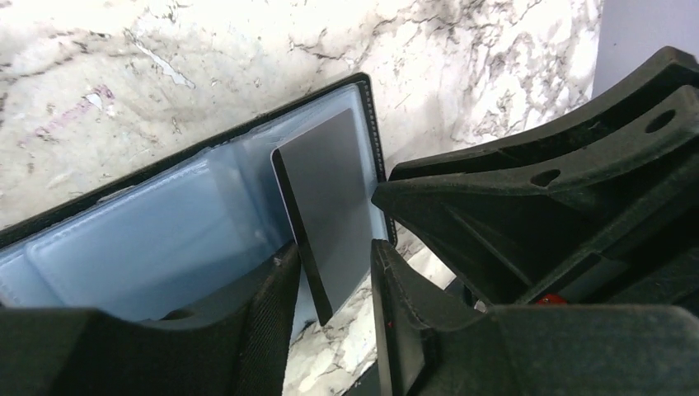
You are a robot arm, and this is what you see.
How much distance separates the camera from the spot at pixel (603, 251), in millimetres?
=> About 114 mm.
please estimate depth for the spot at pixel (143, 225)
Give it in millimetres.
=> Roughly 111 mm from the viewpoint.
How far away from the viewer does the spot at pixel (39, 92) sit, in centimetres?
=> Maybe 9.3 cm.
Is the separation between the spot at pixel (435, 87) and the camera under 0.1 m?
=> Nope.
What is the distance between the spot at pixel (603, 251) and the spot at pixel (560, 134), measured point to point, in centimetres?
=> I'd say 5.0 cm.
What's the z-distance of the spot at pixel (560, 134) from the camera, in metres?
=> It's 0.140 m away.
